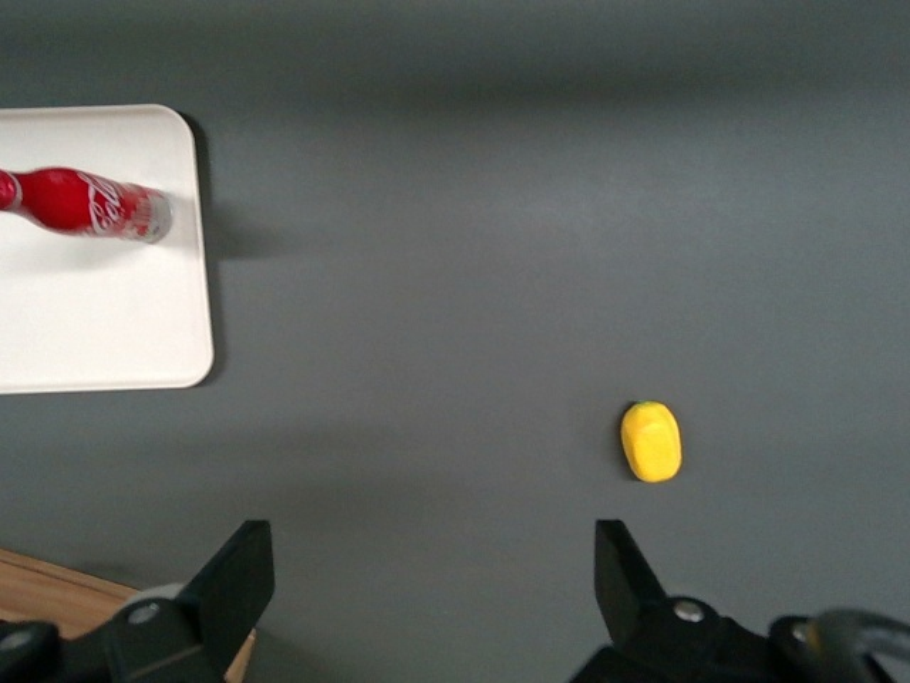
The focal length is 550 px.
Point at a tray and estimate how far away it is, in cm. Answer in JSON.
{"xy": [103, 313], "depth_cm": 53.4}
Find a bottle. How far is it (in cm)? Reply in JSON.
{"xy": [64, 199], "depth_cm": 39.6}
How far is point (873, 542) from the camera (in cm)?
56.7
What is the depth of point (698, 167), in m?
0.52
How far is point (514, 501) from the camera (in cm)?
55.9
